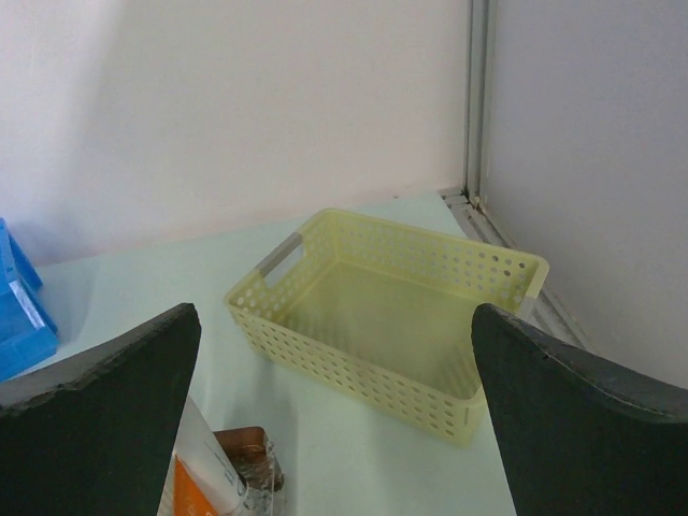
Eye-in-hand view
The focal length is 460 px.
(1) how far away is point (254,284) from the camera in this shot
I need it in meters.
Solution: Depth: 0.531m.
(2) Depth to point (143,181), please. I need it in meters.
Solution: Looks like 0.730m.
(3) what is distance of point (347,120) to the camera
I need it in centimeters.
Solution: Approximately 72.5cm.
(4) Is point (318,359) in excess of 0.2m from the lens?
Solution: yes
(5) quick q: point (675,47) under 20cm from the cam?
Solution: no
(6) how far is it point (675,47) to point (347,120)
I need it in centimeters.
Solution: About 44.5cm, straight-line.
